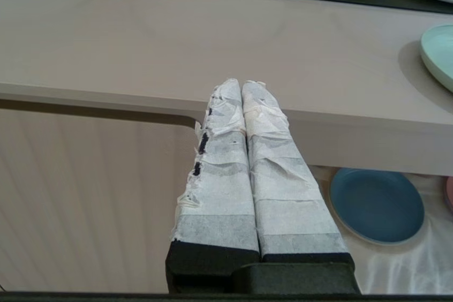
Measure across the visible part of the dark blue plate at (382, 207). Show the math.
Physical size: about 19.4 cm
Edge pixels: (331, 203), (424, 211)
Size in the image = sqrt((424 - 331)^2 + (211 - 203)^2) = 93 px
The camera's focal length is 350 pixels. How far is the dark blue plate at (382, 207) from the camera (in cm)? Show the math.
Depth = focal length * physical size / size in the image = 350 * 19.4 / 93 = 73.0 cm
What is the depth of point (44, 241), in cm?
57.1
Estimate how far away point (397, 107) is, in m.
0.39
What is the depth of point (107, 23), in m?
0.46
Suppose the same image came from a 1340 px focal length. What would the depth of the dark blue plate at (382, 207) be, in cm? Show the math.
Depth = focal length * physical size / size in the image = 1340 * 19.4 / 93 = 279.5 cm
